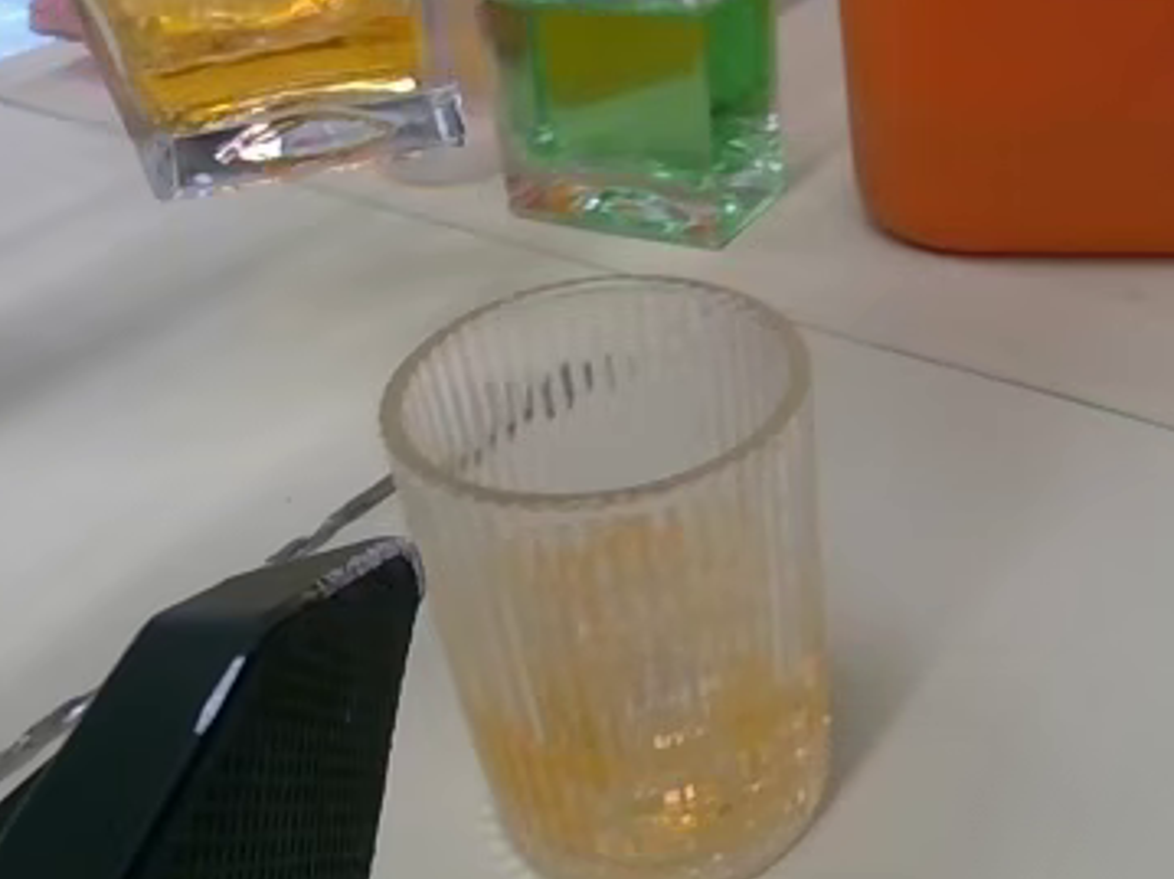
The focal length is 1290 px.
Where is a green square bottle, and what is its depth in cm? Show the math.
Pixel: (642, 66)
Edges: (492, 50), (775, 30)
Size in the image = sqrt((775 - 492)**2 + (50 - 30)**2) = 284 px
Real size ~ 9.6 cm
Depth = focal length * real size / size in the image = 1290 * 9.6 / 284 = 43.6 cm
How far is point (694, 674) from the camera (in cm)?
19.8
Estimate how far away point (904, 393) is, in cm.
35.9
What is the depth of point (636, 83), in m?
0.419
